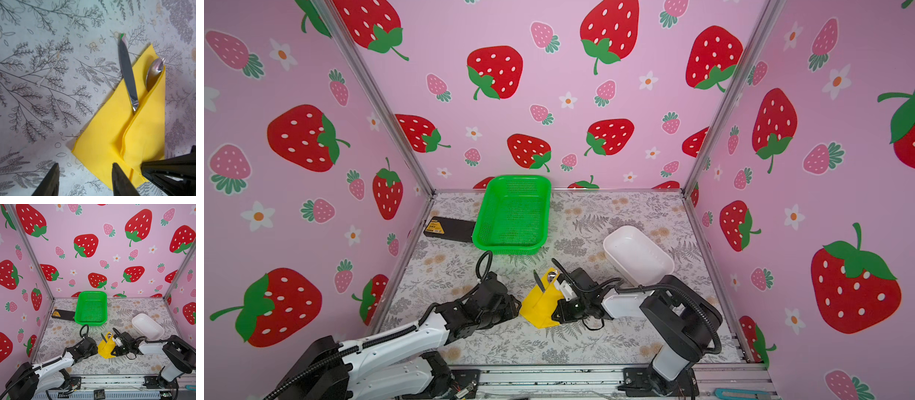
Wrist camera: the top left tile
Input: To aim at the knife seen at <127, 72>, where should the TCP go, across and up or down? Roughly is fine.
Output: right 6 centimetres, up 5 centimetres
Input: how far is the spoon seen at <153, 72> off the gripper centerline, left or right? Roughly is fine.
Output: right 11 centimetres
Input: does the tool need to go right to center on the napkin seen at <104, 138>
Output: yep
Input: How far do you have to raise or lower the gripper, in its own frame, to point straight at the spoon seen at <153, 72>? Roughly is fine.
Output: up 5 centimetres
